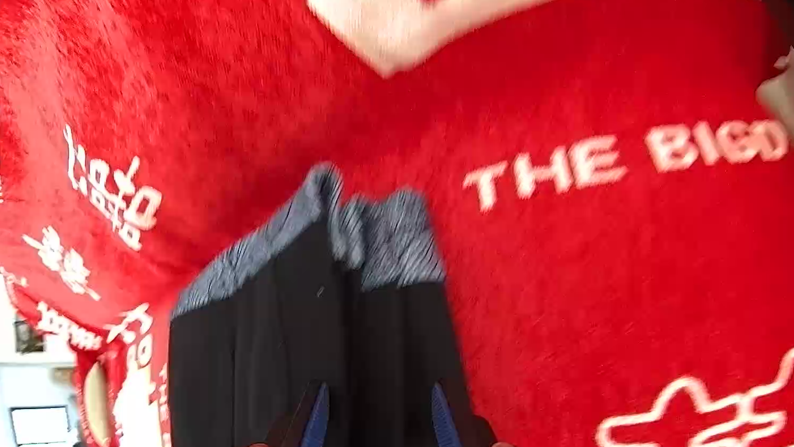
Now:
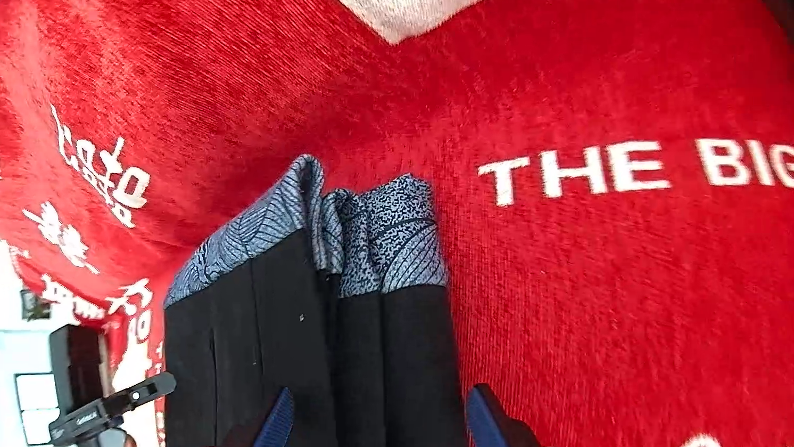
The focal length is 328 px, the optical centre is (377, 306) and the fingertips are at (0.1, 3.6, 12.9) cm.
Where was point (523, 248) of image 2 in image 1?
[506, 241]
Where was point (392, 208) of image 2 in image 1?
[395, 217]
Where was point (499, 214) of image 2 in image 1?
[484, 215]
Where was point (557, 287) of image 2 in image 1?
[536, 270]
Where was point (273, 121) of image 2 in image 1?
[283, 144]
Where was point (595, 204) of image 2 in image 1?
[563, 197]
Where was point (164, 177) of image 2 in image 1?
[177, 197]
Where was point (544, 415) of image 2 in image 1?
[538, 377]
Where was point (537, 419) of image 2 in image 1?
[532, 383]
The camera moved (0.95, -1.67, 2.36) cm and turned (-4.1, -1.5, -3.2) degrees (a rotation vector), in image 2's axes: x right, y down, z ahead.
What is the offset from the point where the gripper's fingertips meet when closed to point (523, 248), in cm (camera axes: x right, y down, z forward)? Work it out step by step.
Same point in image 1: (506, 241)
Lens distortion: small
With the camera's turn undone = (506, 241) rotated by (4.1, 1.5, 3.2) degrees = (522, 223)
Parallax in y = 223 - 248 = -25 px
Pixels from centre = 223 - 306 = -83 px
Depth = (focal length * move down - pixels from centre * move ahead) / parallax = (328 * (-1.67) - (-83) * 2.36) / (-25) = (-547.76 - (-195.88)) / (-25) = -351.88 / (-25) = 14.1 cm
Right of the camera ~ 6.9 cm
Down from the camera ~ -2.7 cm
From the fingertips = (right, down, depth) - fingertips = (6.9, -2.7, 14.1) - (0.1, 3.6, 12.9) = (6.8, -6.3, 1.2) cm
Between the fingers? no
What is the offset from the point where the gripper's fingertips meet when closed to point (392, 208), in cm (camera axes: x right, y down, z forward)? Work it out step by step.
Same point in image 1: (395, 217)
Lens distortion: small
With the camera's turn undone = (395, 217) rotated by (4.1, 1.5, 3.2) degrees = (410, 192)
Parallax in x = 410 - 392 = 18 px
Pixels from centre = 410 - 377 = 33 px
Depth = (focal length * move right - pixels from centre * move ahead) / parallax = (328 * 0.95 - 33 * 2.36) / 18 = (311.6 - 77.88) / 18 = 233.72 / 18 = 13.0 cm
Right of the camera = (x - centre x) * depth / focal length = (392 - 377) * 13.0 / 328 = 0.6 cm
Down from the camera = (y - centre y) * depth / focal length = (208 - 306) * 13.0 / 328 = -3.9 cm
From the fingertips = (right, down, depth) - fingertips = (0.6, -3.9, 13.0) - (0.1, 3.6, 12.9) = (0.5, -7.5, 0.1) cm
Between the fingers? no
